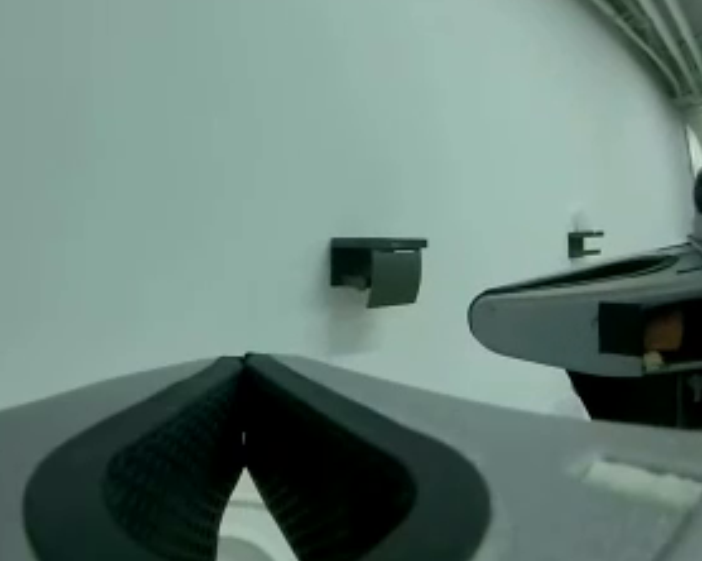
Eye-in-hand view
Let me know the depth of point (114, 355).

0.559 m from the camera.

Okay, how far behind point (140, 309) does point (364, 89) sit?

Point (364, 89) is 0.255 m farther back.

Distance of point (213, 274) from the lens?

0.648 m, roughly.

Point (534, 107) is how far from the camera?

Maybe 1.340 m.

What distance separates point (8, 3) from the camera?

I'd estimate 0.354 m.

